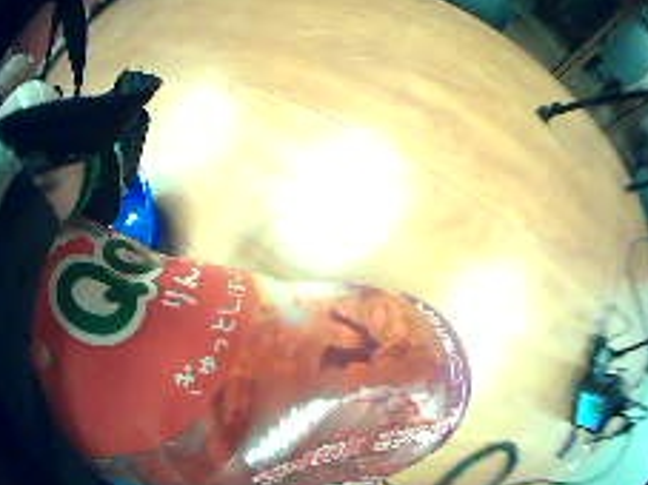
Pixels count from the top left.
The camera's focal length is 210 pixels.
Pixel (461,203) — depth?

Approx. 22.4cm

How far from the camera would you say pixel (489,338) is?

Approx. 19.8cm

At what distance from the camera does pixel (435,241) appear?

Approx. 21.7cm

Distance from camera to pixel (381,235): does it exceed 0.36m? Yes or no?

No

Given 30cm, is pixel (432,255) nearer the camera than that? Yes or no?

Yes

